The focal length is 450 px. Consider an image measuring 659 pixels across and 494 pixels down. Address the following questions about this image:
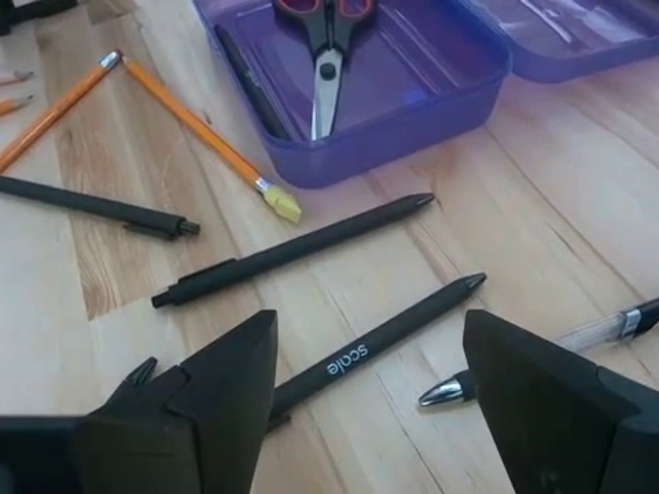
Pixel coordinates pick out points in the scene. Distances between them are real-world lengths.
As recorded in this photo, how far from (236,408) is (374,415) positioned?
117mm

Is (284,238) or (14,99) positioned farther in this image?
(14,99)

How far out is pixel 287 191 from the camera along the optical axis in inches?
9.51

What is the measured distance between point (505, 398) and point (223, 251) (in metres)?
0.167

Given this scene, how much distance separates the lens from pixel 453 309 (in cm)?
19.7

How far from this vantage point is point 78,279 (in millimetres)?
225

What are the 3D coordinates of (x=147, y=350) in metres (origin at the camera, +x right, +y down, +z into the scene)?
(-0.082, 0.047, 0.201)

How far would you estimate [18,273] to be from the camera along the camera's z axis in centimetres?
23.0

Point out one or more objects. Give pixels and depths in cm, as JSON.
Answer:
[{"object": "black pen", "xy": [249, 80], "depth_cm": 28.1}, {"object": "red-handled scissors", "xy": [320, 40], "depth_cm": 29.5}]

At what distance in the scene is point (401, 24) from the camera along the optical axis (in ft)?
1.002

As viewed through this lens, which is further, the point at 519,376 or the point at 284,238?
the point at 284,238

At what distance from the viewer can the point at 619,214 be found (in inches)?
8.46

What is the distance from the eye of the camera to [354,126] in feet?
0.697

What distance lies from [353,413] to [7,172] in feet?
0.827

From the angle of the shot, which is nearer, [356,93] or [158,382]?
[158,382]

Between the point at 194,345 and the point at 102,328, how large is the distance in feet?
0.154

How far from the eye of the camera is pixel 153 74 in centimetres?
31.0

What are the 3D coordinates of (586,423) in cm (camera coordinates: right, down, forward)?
(3.7, 2.6, 6.4)
